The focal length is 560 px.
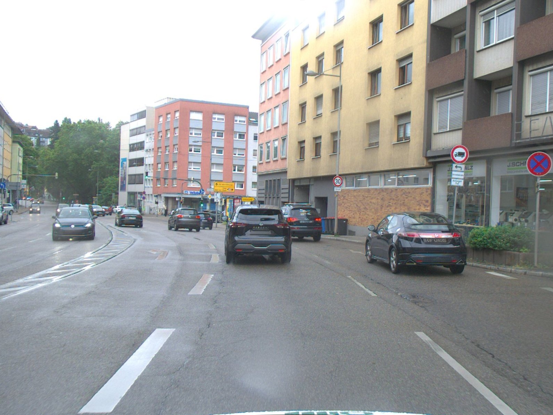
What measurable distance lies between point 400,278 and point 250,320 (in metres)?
5.70

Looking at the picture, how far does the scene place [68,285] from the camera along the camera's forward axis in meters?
11.0

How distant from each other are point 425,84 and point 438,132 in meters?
2.41

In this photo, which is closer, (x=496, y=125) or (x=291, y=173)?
(x=496, y=125)

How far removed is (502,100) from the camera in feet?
74.6

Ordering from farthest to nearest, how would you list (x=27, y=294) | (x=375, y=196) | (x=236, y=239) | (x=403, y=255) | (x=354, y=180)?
(x=354, y=180) → (x=375, y=196) → (x=236, y=239) → (x=403, y=255) → (x=27, y=294)

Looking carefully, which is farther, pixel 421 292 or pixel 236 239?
pixel 236 239

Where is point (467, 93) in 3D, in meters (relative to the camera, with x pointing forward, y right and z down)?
(22.84, 7.93, -4.51)

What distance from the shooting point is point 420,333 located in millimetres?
7058

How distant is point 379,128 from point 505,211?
29.9 ft

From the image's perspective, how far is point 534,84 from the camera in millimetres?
19758

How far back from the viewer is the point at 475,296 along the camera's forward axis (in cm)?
973

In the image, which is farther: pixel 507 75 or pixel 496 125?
pixel 507 75

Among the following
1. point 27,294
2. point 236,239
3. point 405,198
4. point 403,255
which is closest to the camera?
point 27,294

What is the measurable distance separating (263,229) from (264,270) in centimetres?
135

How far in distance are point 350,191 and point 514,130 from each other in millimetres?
15353

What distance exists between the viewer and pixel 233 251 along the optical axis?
14.8 metres

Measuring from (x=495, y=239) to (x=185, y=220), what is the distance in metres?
27.6

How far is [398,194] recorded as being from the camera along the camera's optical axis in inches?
1143

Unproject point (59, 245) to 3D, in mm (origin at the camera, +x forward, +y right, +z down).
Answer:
(22638, -8617, 1418)

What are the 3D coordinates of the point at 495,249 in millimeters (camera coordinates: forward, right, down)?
(15151, 6037, 1107)

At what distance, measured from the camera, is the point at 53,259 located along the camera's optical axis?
1612cm

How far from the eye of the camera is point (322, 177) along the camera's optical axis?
1550 inches
